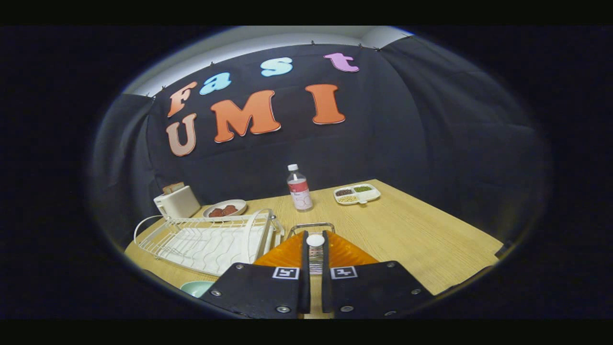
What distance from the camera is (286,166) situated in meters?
0.706

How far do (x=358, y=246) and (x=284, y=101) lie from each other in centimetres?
69.3

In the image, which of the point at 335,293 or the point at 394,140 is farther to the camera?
the point at 394,140

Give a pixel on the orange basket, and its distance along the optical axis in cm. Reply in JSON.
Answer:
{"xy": [346, 253], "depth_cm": 9.9}

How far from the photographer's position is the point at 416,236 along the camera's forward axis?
27.5 centimetres

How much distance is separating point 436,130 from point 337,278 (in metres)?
0.862

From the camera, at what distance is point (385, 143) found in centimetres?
69.6

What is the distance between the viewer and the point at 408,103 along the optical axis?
0.610 m

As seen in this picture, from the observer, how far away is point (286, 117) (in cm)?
64.7

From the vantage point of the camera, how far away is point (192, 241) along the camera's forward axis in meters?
0.354

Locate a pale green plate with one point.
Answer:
(197,288)

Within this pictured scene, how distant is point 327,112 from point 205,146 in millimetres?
631

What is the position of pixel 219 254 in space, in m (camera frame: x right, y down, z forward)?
(-0.233, 0.220, 0.301)

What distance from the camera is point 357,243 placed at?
31.1cm

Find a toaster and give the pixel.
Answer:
(176, 201)

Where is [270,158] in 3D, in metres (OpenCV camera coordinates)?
(-0.186, -0.104, 0.693)

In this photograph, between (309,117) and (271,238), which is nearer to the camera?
(271,238)

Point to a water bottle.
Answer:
(299, 188)

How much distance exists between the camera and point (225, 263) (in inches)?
10.62

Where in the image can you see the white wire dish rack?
(210, 239)

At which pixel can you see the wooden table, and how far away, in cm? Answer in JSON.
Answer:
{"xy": [421, 235], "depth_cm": 27.2}

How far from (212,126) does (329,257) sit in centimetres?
81.5
